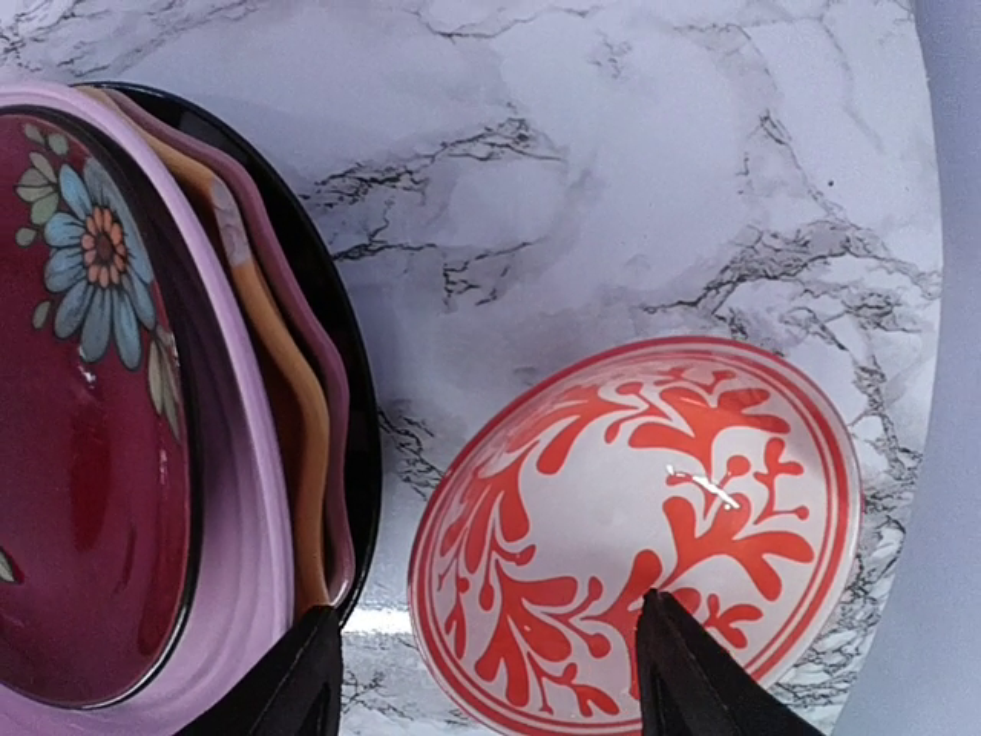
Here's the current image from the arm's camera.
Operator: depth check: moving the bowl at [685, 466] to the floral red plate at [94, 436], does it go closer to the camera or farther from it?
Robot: closer
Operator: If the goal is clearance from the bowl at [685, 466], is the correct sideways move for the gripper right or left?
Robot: left
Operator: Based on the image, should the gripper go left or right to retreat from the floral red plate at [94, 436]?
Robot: right
